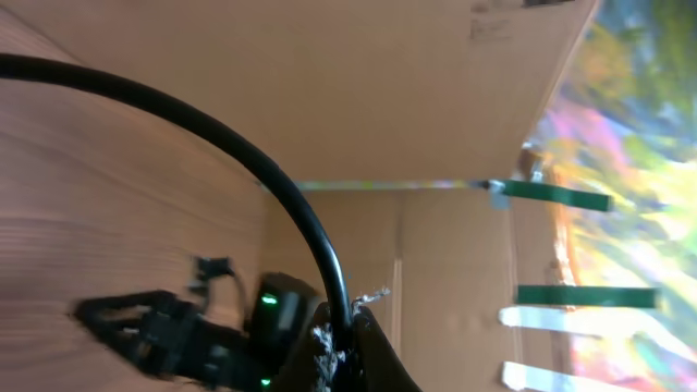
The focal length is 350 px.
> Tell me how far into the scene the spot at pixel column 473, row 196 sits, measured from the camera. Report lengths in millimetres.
About 1006 mm
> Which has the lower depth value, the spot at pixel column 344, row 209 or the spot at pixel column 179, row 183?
The spot at pixel column 179, row 183
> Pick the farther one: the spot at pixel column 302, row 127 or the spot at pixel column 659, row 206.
The spot at pixel column 659, row 206
